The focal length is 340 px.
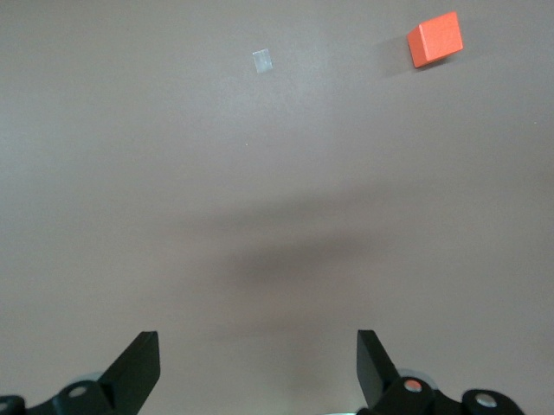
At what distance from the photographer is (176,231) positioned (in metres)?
0.558

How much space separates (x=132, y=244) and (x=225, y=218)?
6.54 inches

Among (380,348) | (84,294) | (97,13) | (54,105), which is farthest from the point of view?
(84,294)

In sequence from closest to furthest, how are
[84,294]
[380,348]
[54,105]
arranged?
[380,348] < [54,105] < [84,294]

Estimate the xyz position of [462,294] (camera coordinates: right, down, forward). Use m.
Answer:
(0.313, 0.143, 0.570)

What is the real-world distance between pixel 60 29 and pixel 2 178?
0.257 m

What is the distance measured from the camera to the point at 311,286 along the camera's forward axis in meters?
0.574

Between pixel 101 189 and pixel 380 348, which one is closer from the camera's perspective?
pixel 380 348

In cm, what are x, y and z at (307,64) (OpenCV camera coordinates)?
(4.1, -21.7, 49.3)

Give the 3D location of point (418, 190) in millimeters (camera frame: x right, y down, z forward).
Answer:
(221, -33, 531)

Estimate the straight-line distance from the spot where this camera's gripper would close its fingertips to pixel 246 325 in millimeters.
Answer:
456

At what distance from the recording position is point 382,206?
0.539 metres

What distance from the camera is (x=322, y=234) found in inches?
21.75

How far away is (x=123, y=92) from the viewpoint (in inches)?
20.02

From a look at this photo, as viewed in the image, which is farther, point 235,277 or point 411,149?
point 235,277

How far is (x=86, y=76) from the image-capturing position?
504 millimetres

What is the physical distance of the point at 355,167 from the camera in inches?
20.70

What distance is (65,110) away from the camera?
51.7cm

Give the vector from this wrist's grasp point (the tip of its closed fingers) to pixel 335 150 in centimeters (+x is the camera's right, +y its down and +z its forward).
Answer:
(9.7, -15.6, 35.6)

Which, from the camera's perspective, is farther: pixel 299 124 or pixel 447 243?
pixel 447 243

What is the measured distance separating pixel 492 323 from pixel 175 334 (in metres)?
0.563

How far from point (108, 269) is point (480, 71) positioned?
0.672m

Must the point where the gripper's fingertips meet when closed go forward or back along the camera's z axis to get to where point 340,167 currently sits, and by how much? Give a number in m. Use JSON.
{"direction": "forward", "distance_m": 0.362}

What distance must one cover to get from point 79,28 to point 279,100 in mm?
312

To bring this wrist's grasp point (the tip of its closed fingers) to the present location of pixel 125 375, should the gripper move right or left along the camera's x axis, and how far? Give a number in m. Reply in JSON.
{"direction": "left", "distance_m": 0.044}

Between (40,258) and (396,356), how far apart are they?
0.651m

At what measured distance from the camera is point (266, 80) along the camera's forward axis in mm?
499
